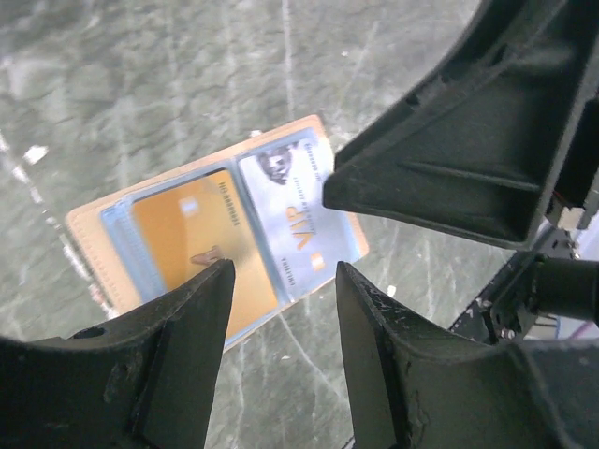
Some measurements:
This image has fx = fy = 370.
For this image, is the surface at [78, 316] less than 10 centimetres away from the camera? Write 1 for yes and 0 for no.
0

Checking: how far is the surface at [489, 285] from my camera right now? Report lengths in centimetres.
About 36.8 centimetres from the camera.

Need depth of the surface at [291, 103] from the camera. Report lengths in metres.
The surface at [291, 103] sits about 0.236 metres away.

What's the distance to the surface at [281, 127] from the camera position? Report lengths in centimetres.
Estimated at 23.2 centimetres.

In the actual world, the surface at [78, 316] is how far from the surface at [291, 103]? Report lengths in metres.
Around 0.170 metres.

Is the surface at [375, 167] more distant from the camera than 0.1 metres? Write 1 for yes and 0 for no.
1

